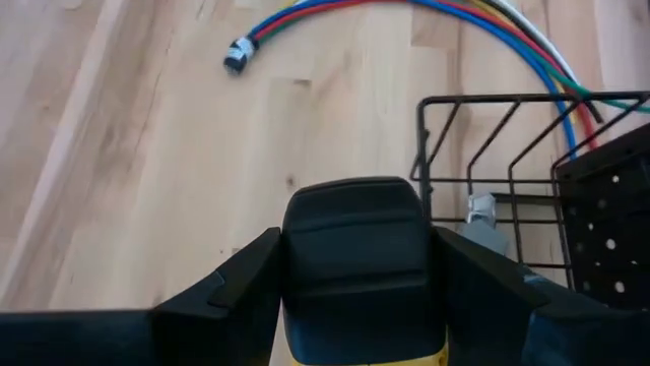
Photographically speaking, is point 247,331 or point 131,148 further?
point 131,148

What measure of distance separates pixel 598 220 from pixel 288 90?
259 millimetres

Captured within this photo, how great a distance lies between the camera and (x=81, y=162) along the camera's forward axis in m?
0.286

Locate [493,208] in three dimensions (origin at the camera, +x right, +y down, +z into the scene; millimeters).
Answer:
(133, 19, 260)

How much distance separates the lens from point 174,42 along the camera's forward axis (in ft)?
1.048

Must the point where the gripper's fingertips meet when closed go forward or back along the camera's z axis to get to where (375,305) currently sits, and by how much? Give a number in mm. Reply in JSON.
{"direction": "back", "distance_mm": 24}

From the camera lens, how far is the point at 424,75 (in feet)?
0.999

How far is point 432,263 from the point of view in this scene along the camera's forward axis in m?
0.089

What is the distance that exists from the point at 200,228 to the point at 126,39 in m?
0.209

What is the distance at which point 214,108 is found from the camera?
29.9 centimetres

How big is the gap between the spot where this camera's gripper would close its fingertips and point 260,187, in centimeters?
18.1

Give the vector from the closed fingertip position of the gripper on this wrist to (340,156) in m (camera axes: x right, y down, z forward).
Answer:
(0.002, -0.043, 0.175)

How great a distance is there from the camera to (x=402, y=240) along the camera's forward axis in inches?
3.42

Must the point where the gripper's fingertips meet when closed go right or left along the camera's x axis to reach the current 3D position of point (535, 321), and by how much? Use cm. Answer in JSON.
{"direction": "right", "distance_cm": 2.7}

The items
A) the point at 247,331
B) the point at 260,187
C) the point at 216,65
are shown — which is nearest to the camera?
the point at 247,331

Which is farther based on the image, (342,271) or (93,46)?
(93,46)

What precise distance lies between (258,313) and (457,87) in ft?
0.949

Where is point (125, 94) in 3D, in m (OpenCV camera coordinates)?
(-0.187, -0.084, 0.304)

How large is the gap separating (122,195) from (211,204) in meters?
0.078

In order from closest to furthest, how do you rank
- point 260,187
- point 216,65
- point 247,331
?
point 247,331, point 260,187, point 216,65

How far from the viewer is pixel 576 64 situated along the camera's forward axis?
305 millimetres

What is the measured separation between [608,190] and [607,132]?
0.102m

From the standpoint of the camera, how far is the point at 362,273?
0.281 feet

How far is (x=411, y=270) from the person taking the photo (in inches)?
3.36

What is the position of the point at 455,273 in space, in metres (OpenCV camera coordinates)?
(0.034, 0.023, 0.085)

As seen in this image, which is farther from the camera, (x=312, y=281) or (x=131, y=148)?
(x=131, y=148)

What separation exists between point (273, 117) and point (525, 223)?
22.9 centimetres
